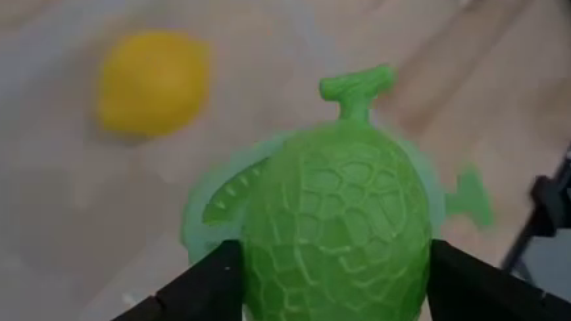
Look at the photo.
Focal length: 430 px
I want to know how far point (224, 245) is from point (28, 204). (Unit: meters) Close to 0.127 meters.
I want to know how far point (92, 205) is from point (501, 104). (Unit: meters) Close to 0.342 meters.
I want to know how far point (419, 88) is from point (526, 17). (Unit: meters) Close to 0.175 meters.
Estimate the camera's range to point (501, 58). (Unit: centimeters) Close to 38.0 centimeters.
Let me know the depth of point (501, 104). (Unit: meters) Its depth is about 0.377 meters.
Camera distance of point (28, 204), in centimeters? 18.4 centimeters from the camera.
